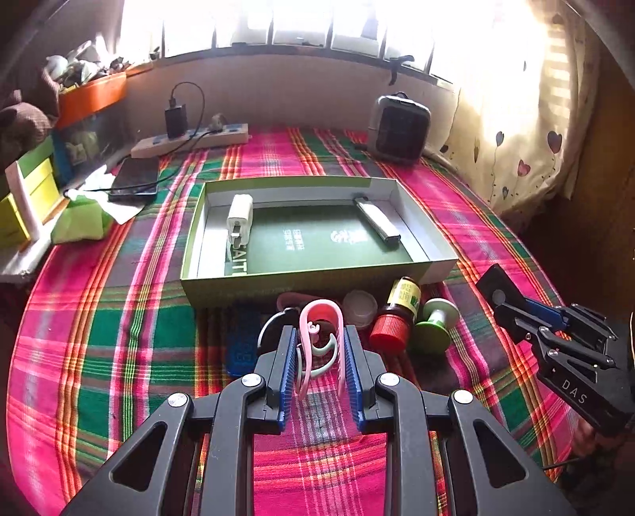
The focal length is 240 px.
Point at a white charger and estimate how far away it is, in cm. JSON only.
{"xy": [239, 218], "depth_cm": 20.7}
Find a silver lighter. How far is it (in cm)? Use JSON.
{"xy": [377, 220], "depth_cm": 26.6}
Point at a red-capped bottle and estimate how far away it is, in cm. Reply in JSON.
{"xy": [395, 322], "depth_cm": 16.2}
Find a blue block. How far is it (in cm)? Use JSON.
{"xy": [242, 345], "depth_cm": 15.2}
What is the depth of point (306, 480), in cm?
10.8
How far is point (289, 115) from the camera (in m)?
0.520
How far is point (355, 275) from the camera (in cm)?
18.6
